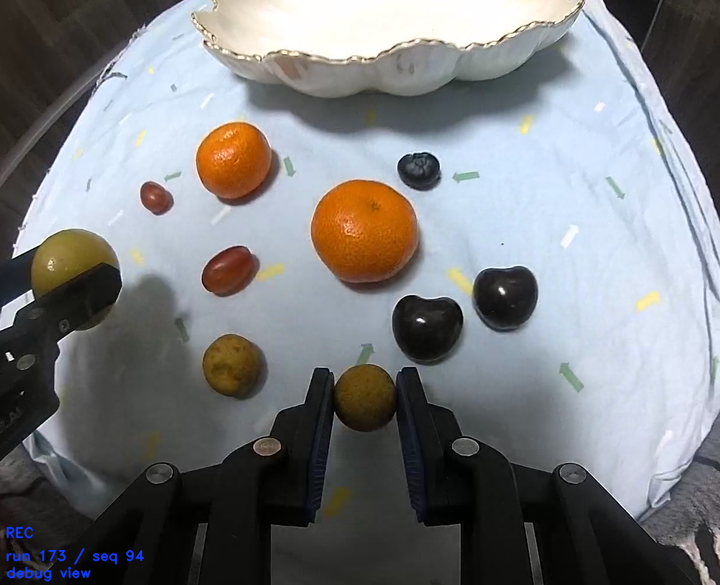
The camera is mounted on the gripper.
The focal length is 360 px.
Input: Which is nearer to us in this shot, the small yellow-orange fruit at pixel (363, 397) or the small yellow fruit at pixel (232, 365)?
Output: The small yellow-orange fruit.
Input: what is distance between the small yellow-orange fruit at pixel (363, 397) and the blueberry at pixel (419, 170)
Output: 11.9cm.
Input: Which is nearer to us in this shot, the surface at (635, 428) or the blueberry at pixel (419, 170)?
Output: The surface at (635, 428).
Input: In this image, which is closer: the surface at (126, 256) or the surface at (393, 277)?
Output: The surface at (393, 277).
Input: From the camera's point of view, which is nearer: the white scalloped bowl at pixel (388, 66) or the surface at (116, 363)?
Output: The white scalloped bowl at pixel (388, 66).
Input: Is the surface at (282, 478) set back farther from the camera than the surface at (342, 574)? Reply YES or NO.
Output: NO.
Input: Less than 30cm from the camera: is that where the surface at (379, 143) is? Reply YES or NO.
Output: YES.
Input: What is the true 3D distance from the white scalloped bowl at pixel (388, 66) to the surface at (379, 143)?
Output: 5.5cm.
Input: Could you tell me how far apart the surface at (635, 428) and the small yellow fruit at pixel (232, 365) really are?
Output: 18.5cm.
